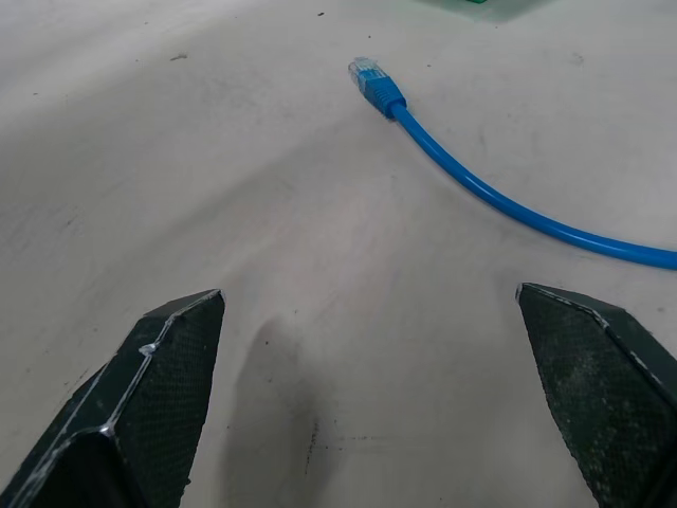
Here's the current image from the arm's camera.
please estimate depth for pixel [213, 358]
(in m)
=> 0.089m
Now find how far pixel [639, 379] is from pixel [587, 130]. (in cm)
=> 12.1cm
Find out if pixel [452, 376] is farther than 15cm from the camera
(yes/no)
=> no
